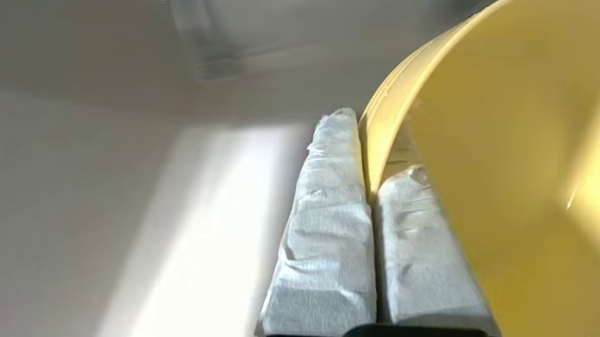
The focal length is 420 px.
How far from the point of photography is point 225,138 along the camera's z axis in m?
0.634

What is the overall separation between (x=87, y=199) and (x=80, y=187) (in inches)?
0.69

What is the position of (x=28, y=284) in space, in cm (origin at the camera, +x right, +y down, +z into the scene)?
(-30.3, 12.9, 48.0)

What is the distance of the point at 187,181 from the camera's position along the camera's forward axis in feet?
1.998

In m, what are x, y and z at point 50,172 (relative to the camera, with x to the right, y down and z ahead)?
(-0.284, 0.004, 0.485)

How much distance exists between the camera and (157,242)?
1.919 ft

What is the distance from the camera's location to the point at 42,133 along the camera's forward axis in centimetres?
47.6

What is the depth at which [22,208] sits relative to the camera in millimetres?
469

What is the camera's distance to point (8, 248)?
1.519ft

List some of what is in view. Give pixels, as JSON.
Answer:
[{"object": "pale yellow bowl", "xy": [551, 175]}]

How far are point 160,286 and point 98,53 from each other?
0.319 meters

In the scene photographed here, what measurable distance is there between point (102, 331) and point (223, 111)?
0.336 m

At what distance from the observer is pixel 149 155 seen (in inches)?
22.35

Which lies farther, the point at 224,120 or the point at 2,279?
the point at 224,120

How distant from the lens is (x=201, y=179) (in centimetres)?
62.4

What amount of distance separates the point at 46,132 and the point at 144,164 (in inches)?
4.75
